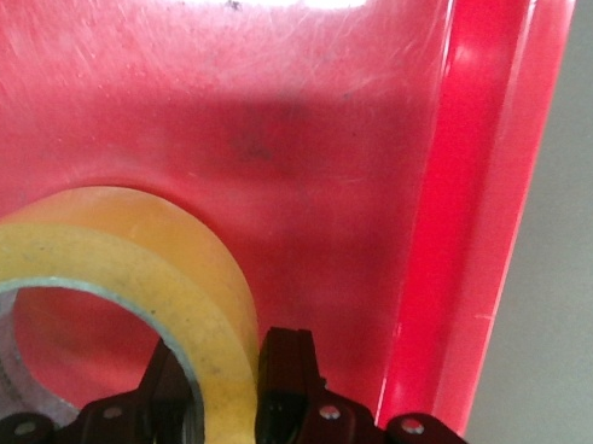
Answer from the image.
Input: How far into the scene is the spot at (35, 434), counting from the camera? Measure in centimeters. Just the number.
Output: 9.6
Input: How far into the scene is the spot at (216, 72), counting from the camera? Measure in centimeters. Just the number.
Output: 15.7
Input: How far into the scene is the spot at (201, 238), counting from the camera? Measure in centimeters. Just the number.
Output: 14.6
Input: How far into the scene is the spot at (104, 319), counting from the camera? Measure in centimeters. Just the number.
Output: 18.5
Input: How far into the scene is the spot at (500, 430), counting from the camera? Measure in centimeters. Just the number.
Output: 21.7
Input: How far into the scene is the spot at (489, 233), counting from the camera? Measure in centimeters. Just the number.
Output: 15.5
